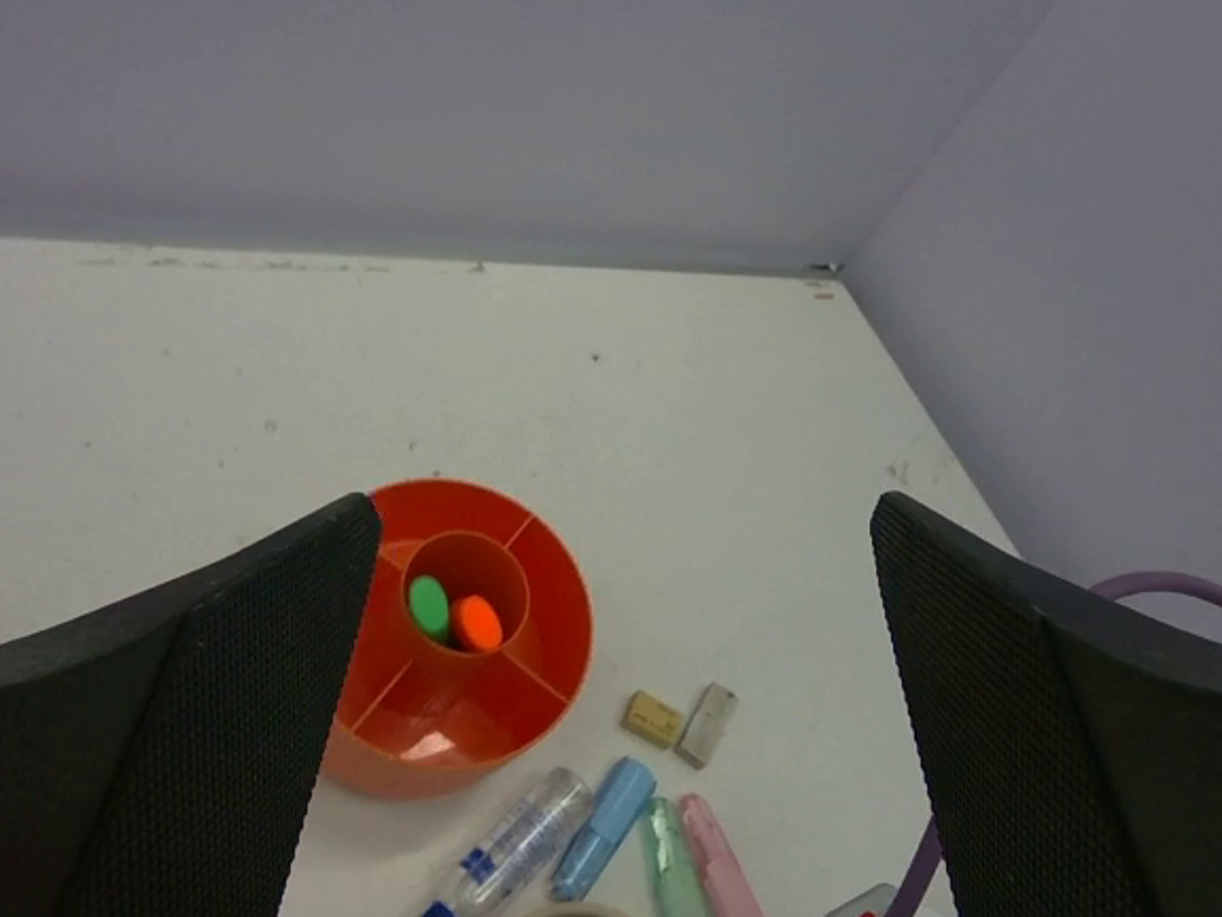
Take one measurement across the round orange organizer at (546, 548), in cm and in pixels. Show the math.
Actual size ≈ 15.1 cm
Opposite edges: (444, 792), (496, 493)
Apparent size = √((496 − 444)² + (792 − 493)²) = 303 px
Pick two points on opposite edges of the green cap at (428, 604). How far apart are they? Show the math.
Actual size ≈ 2.6 cm
Opposite edges: (428, 576), (428, 635)
Apparent size = 635 − 576 = 59 px
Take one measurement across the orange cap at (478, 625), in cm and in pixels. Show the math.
Actual size ≈ 2.4 cm
Opposite edges: (478, 595), (478, 650)
Apparent size = 650 − 595 = 55 px
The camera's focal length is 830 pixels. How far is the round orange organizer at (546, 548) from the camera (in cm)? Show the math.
Distance from the camera = focal length × actual size / apparent size = 830 × 15.1 / 303 = 41.4 cm
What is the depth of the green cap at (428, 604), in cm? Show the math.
Distance from the camera = focal length × actual size / apparent size = 830 × 2.6 / 59 = 36.6 cm
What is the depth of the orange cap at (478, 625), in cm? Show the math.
Distance from the camera = focal length × actual size / apparent size = 830 × 2.4 / 55 = 36.2 cm
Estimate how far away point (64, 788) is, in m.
0.072
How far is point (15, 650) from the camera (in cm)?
8.4
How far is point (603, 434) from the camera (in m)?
0.649
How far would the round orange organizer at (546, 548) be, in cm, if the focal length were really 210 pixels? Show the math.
Distance from the camera = focal length × actual size / apparent size = 210 × 15.1 / 303 = 10.5 cm
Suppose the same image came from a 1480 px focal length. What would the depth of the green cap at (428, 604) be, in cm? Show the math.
Distance from the camera = focal length × actual size / apparent size = 1480 × 2.6 / 59 = 65.2 cm
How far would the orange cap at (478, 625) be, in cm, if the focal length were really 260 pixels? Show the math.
Distance from the camera = focal length × actual size / apparent size = 260 × 2.4 / 55 = 11.3 cm
